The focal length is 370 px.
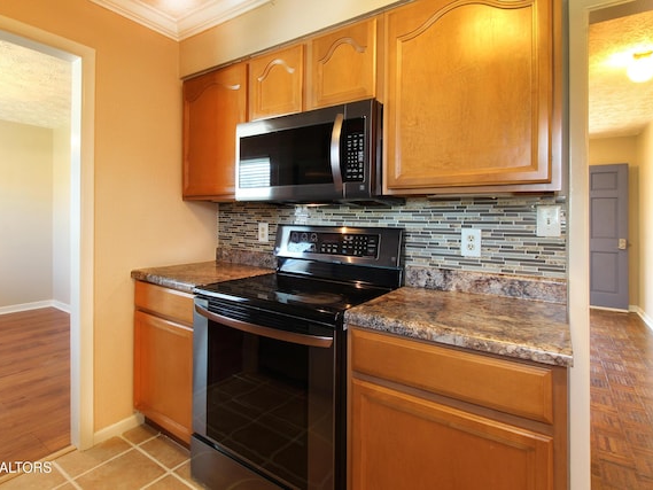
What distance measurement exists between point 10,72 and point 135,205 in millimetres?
2036

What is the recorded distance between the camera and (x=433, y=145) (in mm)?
1347

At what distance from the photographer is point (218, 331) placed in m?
1.54

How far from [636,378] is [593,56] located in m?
2.48

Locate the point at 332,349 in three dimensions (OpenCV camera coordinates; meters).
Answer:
(0.02, 0.34, 1.19)

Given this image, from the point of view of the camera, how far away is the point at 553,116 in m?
1.15

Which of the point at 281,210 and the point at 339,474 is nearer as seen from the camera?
the point at 339,474

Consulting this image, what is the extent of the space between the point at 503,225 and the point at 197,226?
5.85ft

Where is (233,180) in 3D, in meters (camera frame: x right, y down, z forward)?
(-0.51, -0.35, 1.97)

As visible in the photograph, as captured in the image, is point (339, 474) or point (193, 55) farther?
point (193, 55)

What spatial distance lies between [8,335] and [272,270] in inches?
128

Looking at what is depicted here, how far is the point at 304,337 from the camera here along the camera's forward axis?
124 cm

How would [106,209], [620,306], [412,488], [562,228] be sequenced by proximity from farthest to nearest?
[620,306] → [106,209] → [562,228] → [412,488]

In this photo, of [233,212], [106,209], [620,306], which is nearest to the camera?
[106,209]

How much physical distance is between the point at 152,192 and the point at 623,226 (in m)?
5.66

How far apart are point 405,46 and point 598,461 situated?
2.19 meters

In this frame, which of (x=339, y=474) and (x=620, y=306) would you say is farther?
(x=620, y=306)

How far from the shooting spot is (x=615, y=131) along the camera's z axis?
4.87 metres

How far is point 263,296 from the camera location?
4.68 ft

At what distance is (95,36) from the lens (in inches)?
71.4

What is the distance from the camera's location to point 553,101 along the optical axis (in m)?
1.15

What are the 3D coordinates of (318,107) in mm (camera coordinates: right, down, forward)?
(-38, -609, 1618)

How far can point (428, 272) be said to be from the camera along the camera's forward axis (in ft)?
5.32
